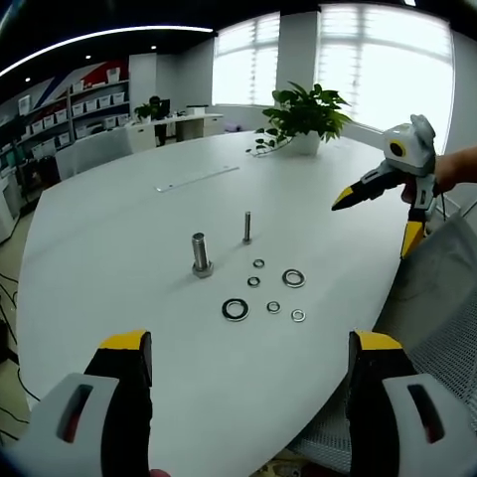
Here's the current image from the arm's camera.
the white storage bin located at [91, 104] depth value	263.6 centimeters
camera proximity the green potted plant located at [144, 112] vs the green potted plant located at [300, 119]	the green potted plant located at [300, 119]
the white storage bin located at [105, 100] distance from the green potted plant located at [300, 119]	422.7 centimeters
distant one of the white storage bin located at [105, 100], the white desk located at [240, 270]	the white storage bin
